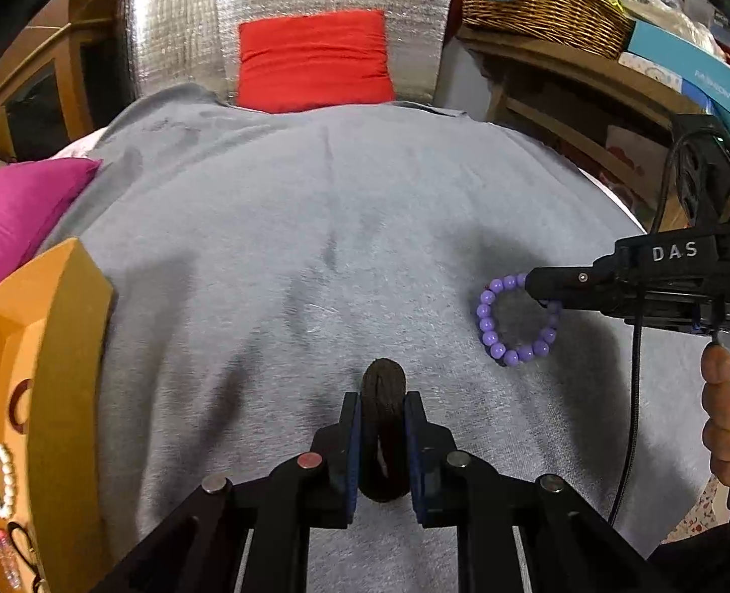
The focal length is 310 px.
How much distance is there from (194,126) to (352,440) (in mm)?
554

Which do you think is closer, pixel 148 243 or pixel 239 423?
pixel 239 423

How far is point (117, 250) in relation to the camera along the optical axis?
23.9cm

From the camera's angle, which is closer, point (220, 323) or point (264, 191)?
point (220, 323)

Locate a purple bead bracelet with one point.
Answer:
(488, 327)

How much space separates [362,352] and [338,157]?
27.0 cm

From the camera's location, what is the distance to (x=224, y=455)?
0.424 ft

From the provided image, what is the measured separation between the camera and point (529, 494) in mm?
61

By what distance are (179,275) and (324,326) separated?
0.13 m

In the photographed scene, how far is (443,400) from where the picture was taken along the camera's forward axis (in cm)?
15.5

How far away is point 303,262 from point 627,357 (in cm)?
26.5

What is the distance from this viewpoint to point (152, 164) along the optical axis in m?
0.37

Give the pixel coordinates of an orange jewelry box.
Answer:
[51,328]

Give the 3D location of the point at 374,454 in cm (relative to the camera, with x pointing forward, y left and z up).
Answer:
(10.5, -0.3, -5.9)

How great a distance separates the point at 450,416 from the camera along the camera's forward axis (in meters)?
0.15

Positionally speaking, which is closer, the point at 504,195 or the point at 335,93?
the point at 504,195

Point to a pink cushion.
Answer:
[20,203]

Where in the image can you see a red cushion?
(312, 57)

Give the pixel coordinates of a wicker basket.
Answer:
(544, 6)

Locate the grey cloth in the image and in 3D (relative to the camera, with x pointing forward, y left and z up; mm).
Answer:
[327, 238], at (238, 29, 45)

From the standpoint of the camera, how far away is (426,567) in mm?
97

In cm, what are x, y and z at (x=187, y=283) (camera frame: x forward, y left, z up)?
(20.9, 13.5, 1.2)

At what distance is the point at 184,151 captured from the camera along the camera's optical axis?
0.39m
